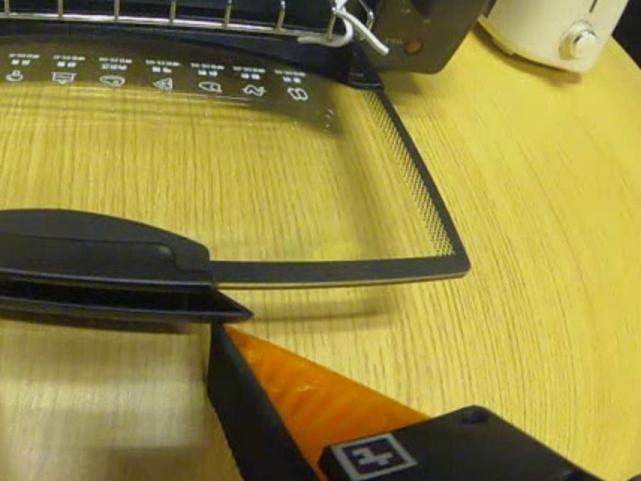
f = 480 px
Question: Along the viewing direction, how far away is pixel column 152, row 152? No need to be exact.
Answer: 7 in.

Question: Along the viewing direction, how far away is pixel column 493, row 137? No need to be exact.
Answer: 11 in.

Question: Along the viewing direction, how far away is pixel column 370, row 20? No need to be exact.
Answer: 8 in.

Question: Along the viewing direction, how far away is pixel column 482, row 42? No need to be exact.
Answer: 13 in.

